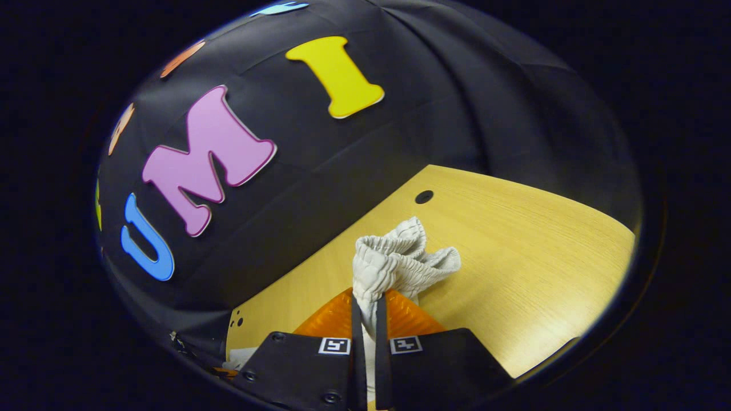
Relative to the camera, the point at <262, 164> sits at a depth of 389 mm.
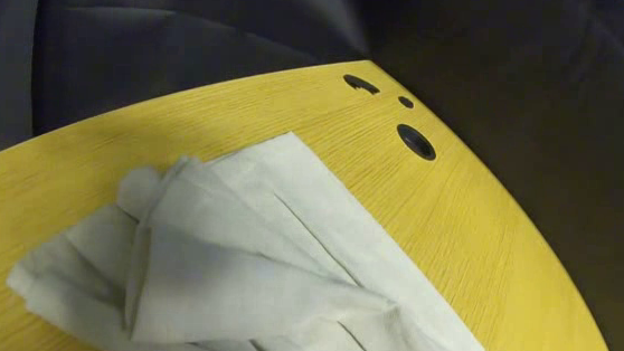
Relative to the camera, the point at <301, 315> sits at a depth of 150 mm.
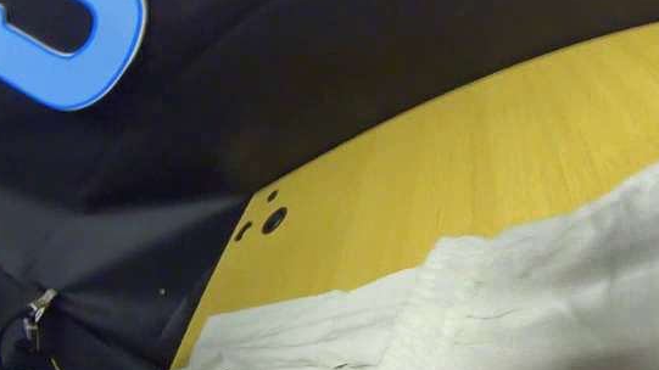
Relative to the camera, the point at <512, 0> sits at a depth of 399 mm.
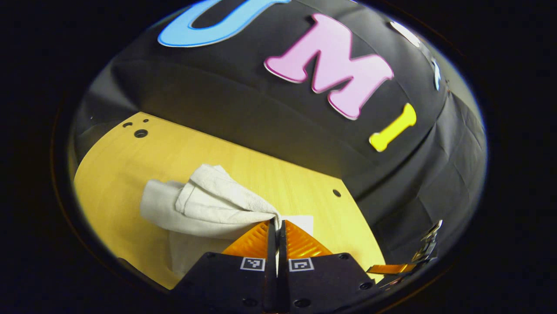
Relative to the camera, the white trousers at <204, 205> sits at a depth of 128 mm.
